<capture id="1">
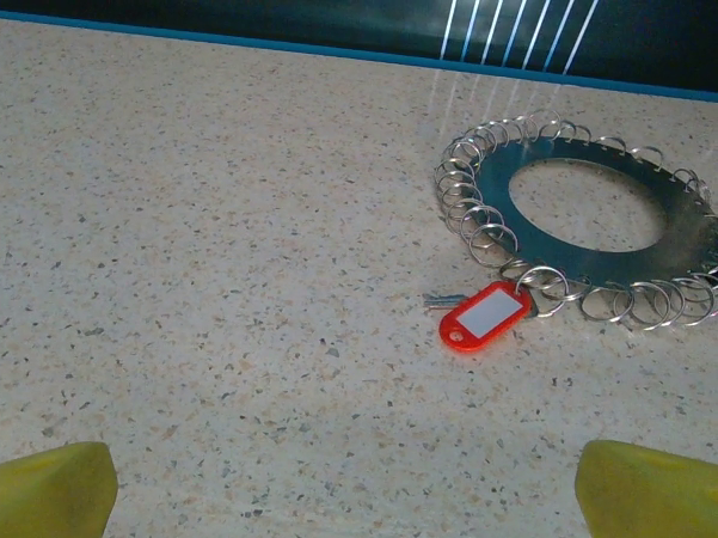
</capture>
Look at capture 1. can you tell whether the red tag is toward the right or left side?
right
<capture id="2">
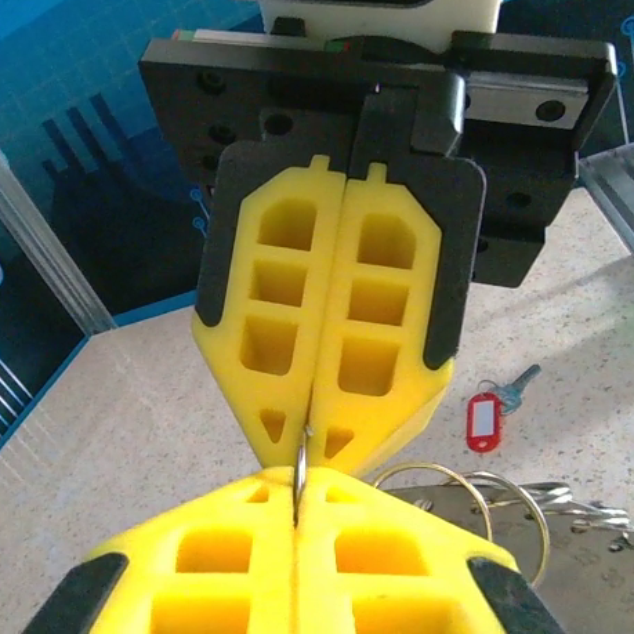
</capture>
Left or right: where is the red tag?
right
